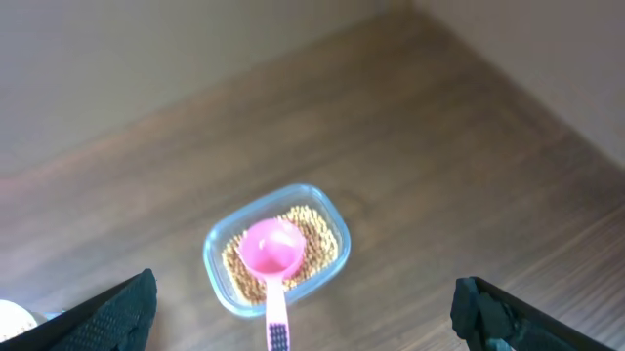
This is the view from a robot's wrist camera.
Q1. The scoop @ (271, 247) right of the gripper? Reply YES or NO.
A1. NO

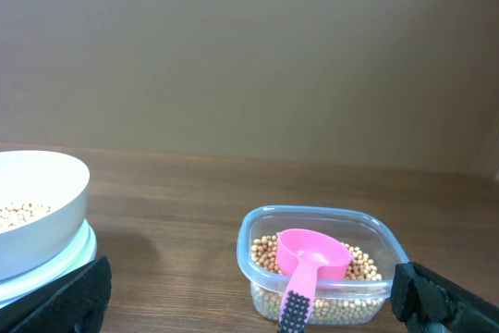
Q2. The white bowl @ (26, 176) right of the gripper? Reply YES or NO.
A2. NO

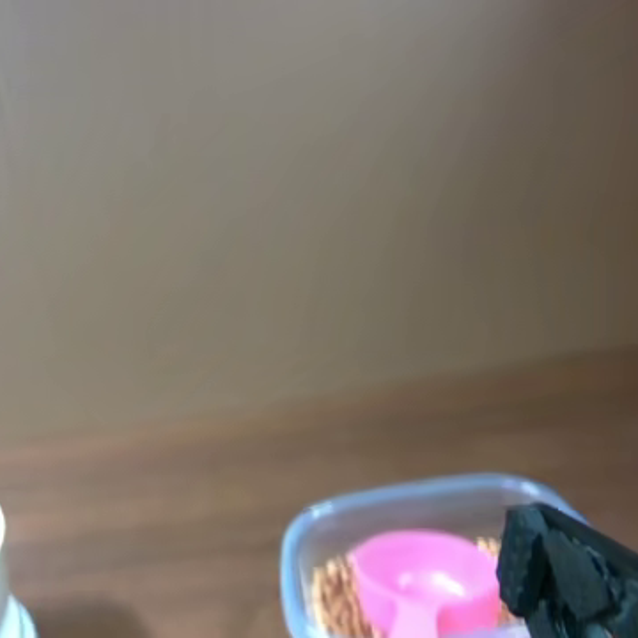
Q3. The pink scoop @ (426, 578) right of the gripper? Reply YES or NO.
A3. YES

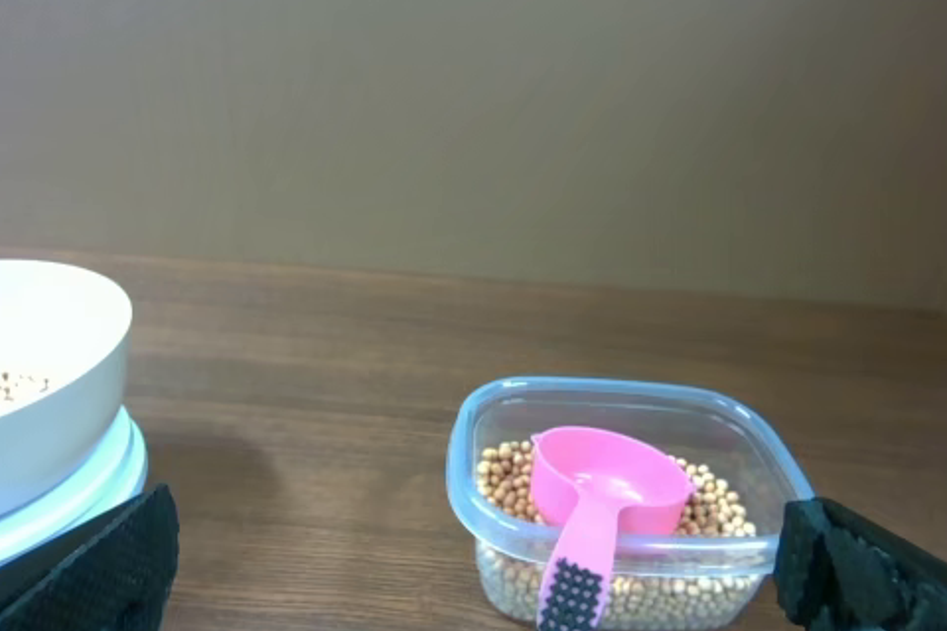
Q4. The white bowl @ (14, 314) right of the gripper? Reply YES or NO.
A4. NO

